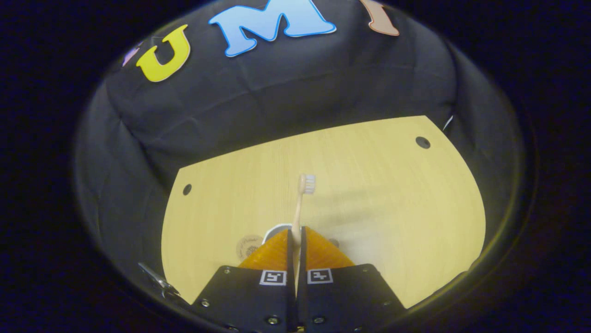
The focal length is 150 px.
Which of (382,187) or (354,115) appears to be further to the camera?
(354,115)

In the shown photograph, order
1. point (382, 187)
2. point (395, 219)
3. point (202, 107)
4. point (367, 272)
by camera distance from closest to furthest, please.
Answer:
point (367, 272) → point (395, 219) → point (382, 187) → point (202, 107)

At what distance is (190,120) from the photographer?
524 mm

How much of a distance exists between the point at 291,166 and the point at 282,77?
347 mm

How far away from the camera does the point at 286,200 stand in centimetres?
36.8

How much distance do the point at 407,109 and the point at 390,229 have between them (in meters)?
0.624

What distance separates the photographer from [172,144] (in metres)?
0.626

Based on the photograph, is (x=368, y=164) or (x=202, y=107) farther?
(x=202, y=107)

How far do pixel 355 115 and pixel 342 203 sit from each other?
1.433 feet

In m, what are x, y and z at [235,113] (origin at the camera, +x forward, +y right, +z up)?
(0.523, -0.221, 0.306)

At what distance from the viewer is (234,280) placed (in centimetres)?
6.3

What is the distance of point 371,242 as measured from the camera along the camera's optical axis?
10.35 inches

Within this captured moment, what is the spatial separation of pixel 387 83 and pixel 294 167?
53.0 centimetres

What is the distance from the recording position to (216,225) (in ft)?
1.227

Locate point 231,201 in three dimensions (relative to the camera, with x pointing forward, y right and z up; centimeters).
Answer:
(40.6, -17.0, -6.7)

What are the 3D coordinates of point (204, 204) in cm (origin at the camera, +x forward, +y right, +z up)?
(42.7, -27.8, -8.6)

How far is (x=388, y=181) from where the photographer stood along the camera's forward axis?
330 millimetres

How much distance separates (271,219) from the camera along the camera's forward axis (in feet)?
1.136

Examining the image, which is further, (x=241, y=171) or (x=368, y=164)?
(x=241, y=171)

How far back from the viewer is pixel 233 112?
1.700 ft

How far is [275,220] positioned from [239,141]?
1.583 feet

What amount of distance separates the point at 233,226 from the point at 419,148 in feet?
1.977

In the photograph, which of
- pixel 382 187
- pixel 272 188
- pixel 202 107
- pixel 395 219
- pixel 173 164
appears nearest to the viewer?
pixel 395 219
